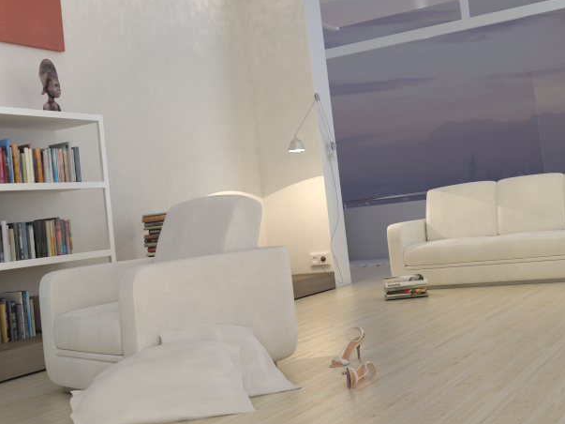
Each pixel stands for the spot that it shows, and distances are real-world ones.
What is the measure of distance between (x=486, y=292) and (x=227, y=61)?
134 inches

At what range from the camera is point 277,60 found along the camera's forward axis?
8.22 meters

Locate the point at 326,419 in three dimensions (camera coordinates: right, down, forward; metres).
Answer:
(0.15, 0.71, 2.92)

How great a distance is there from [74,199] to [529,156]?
11087 millimetres

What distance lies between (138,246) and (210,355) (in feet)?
11.2

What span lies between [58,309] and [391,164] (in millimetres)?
11301

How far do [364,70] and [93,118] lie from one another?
973 centimetres

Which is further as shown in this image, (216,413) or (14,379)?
(14,379)

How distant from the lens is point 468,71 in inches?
596

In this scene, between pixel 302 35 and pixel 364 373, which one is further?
pixel 302 35

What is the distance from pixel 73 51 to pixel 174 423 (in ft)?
12.6

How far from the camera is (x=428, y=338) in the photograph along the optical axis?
14.6 ft

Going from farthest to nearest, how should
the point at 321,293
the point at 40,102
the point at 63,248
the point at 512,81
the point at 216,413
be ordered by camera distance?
the point at 512,81 > the point at 321,293 > the point at 40,102 > the point at 63,248 > the point at 216,413

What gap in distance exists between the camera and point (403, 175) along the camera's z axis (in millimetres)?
14847

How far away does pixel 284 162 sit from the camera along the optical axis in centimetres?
824

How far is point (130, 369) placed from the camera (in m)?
3.24

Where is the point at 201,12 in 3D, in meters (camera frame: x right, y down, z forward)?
(-0.76, -1.88, 7.75)

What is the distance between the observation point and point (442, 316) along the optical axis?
17.2 feet

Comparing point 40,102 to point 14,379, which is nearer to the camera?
point 14,379

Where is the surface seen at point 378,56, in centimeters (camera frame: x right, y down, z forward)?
(172, -279, 1483)

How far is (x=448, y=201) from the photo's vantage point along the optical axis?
7494 millimetres

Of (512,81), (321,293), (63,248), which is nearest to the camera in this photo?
(63,248)

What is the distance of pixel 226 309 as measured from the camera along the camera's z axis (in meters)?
3.67
